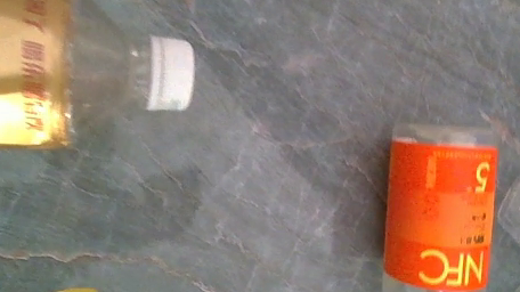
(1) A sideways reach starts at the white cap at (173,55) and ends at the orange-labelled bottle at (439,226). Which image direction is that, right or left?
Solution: right
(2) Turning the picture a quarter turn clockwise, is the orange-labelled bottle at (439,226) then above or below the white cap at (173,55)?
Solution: below
